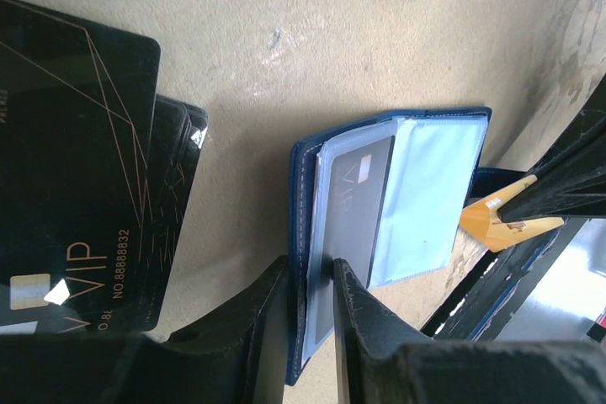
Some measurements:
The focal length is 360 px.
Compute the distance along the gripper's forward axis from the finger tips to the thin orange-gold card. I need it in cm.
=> 6.8
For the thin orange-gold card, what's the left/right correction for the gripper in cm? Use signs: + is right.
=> 12.3
